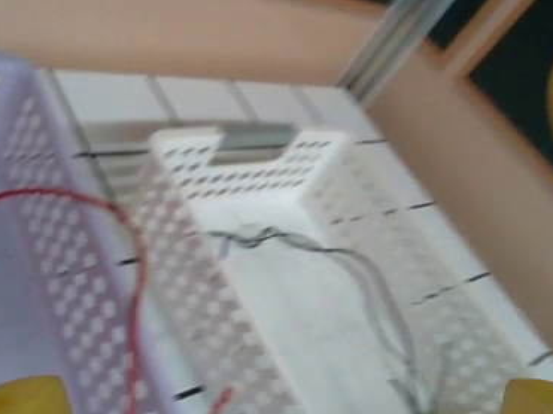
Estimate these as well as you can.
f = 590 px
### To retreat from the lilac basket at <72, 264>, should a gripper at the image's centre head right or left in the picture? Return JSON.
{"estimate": "right"}

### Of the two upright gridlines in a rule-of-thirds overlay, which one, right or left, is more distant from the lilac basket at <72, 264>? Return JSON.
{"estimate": "right"}

